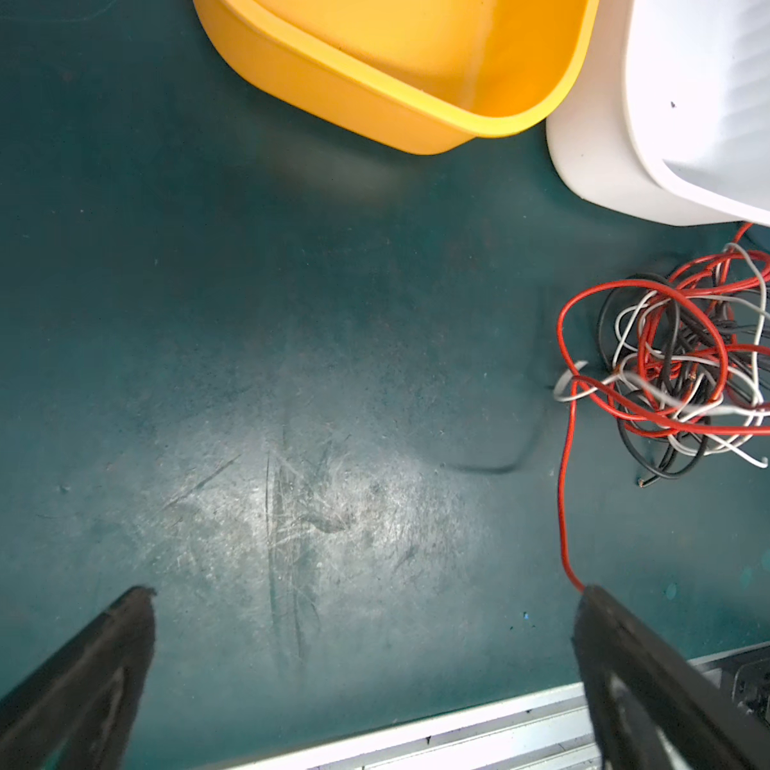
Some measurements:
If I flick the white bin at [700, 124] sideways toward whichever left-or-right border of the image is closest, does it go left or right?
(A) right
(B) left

A

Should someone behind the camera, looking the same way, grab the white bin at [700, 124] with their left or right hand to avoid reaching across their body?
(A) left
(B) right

B

